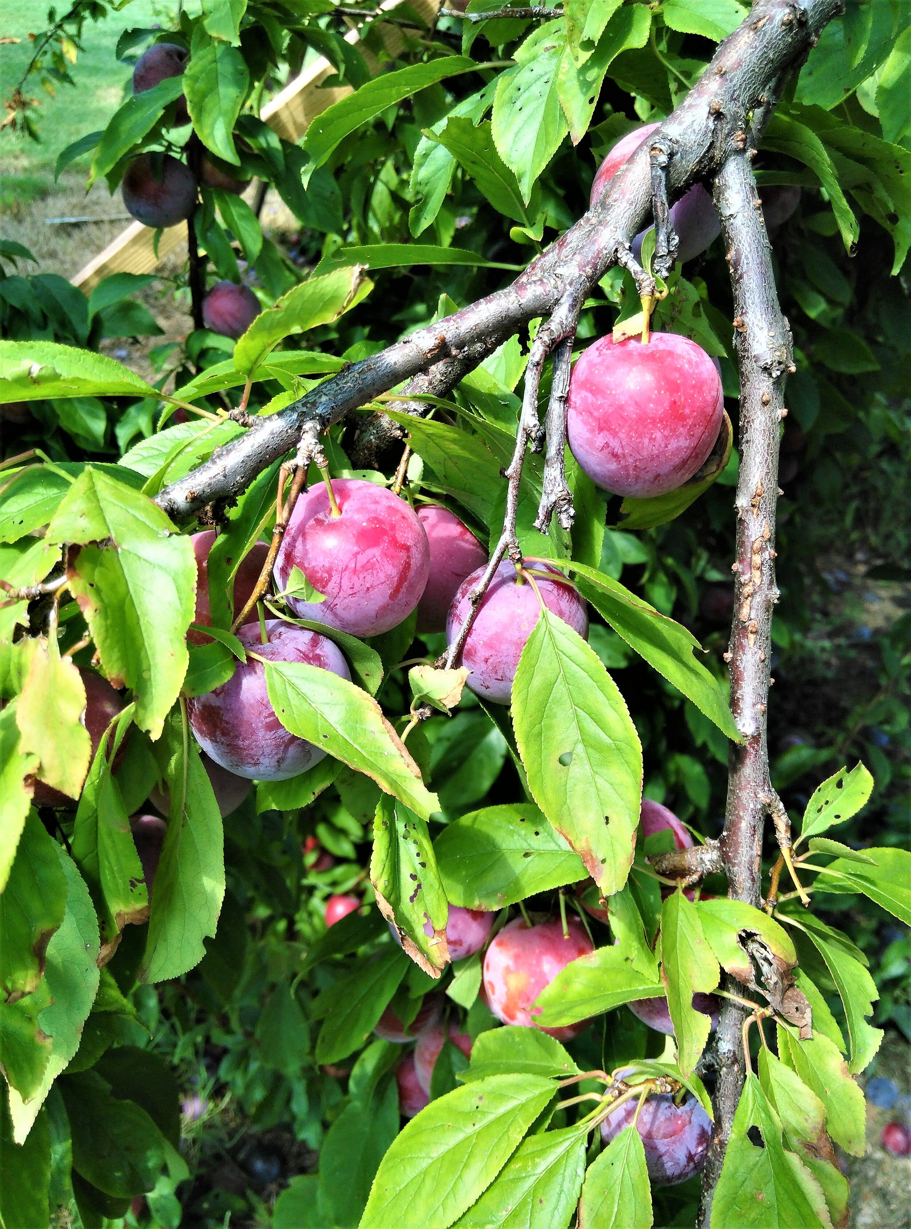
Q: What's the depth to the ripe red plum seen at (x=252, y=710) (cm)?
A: 36.2cm from the camera.
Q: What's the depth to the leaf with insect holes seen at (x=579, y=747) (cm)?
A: 35.8cm from the camera.
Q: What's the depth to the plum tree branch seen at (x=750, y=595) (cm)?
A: 39.6cm from the camera.
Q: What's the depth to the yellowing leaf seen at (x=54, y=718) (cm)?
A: 30.3cm from the camera.
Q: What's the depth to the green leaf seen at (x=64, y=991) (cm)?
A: 35.4cm from the camera.
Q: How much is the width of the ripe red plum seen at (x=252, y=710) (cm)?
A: That'd be about 4.8cm.
